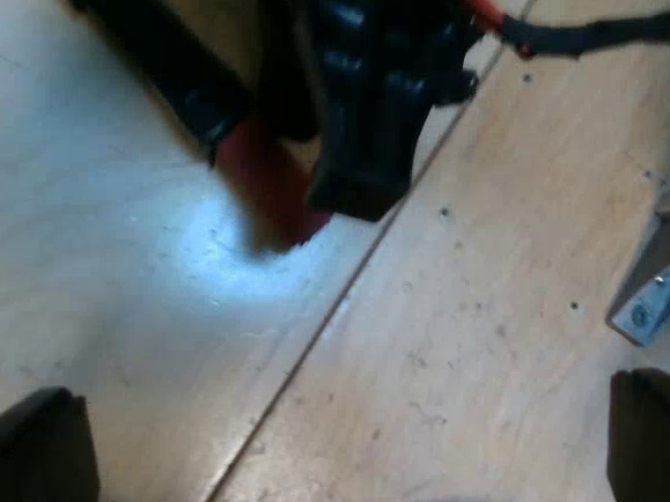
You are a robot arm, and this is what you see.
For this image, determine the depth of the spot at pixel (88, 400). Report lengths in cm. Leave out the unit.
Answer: 25.1
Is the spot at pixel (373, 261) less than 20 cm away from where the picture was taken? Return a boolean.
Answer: False
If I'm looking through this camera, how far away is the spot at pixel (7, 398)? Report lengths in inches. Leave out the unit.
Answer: 9.7
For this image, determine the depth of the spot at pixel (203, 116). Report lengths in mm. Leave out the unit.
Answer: 256
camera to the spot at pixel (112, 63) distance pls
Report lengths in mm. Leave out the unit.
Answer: 264
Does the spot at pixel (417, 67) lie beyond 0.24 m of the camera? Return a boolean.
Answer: False
